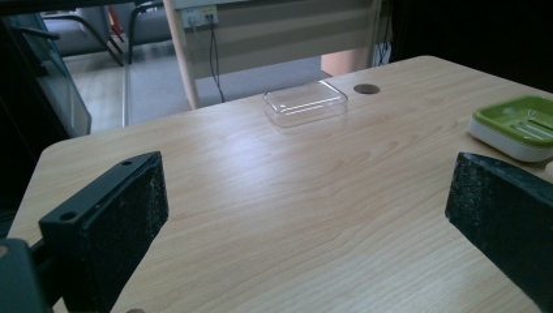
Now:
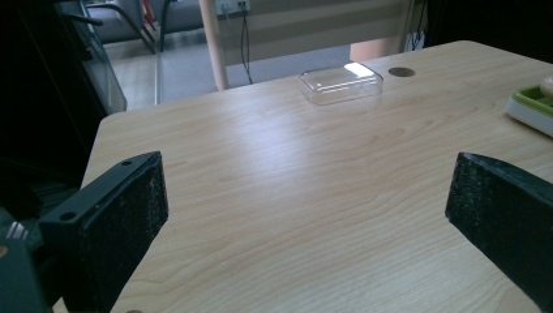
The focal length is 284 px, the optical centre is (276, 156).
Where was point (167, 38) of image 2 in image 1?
[136, 50]
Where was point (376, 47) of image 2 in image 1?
[346, 58]
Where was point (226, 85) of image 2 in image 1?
[196, 98]
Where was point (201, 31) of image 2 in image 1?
[171, 43]
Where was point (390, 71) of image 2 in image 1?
[355, 88]
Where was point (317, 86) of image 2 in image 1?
[281, 107]
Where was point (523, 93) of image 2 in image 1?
[482, 112]
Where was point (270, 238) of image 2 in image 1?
[224, 289]
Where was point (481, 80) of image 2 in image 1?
[444, 97]
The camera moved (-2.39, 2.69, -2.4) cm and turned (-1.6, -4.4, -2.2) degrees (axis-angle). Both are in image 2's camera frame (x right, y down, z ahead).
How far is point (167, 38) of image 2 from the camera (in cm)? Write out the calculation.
In image 1: (136, 50)
Lens distortion: small
Without the rotation = (136, 50) rotated by (1.6, 4.4, 2.2) degrees = (165, 40)
Shift in x = 165 − 167 = -2 px, too small to triangulate
Depth ≈ 340.0 cm
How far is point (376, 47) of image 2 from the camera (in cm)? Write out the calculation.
In image 1: (346, 58)
Lens distortion: small
Without the rotation = (346, 58) rotated by (1.6, 4.4, 2.2) degrees = (375, 50)
Shift in y = 50 − 47 = 3 px, too small to triangulate
Depth ≈ 186.0 cm
